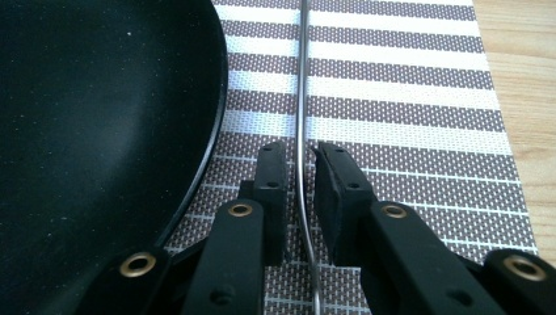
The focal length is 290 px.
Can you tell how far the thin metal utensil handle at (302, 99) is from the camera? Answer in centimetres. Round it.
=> Estimated at 13 cm.
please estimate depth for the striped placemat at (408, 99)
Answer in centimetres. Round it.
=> Close to 13 cm.
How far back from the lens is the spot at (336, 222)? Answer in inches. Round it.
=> I'd estimate 3 in.
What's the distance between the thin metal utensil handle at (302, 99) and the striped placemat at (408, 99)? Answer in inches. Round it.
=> Just about 2 in.
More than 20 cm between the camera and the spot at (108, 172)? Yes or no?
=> No.
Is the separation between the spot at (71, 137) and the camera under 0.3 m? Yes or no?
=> Yes.
